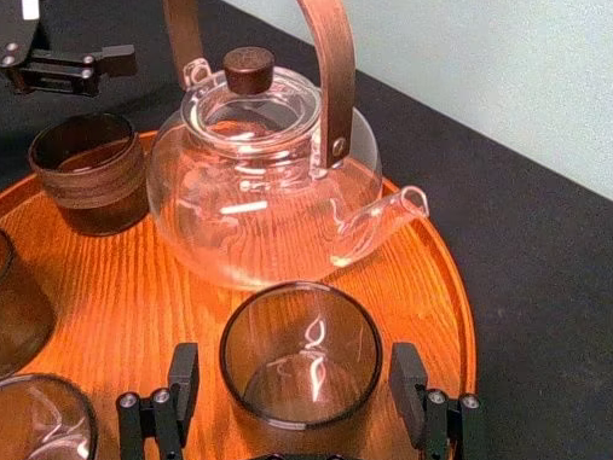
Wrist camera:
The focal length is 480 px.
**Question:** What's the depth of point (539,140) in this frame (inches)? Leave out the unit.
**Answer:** 14.3

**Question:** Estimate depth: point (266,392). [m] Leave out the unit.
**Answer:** 0.205

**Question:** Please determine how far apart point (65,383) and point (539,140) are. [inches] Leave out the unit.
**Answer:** 13.7

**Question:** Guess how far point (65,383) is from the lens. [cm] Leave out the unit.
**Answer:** 18.4

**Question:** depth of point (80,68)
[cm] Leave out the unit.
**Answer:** 27.1

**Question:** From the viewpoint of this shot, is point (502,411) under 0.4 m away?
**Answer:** Yes

